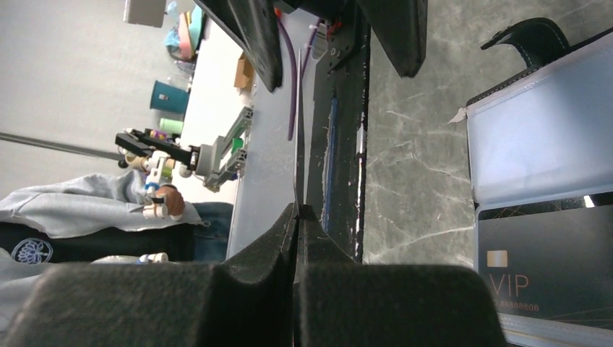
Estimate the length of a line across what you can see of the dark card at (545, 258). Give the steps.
True size ≈ 5.3 cm
Endpoints: (545, 202), (545, 319)
Size in the image = 319 − 202 = 117 px
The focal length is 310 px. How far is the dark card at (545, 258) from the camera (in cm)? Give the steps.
Distance = focal length × true size / size in the image = 310 × 5.3 / 117 = 14.0 cm
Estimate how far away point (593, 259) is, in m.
0.128
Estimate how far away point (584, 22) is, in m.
0.164
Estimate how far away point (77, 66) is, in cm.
250.8
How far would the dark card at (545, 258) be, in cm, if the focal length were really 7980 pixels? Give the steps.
Distance = focal length × true size / size in the image = 7980 × 5.3 / 117 = 361.5 cm
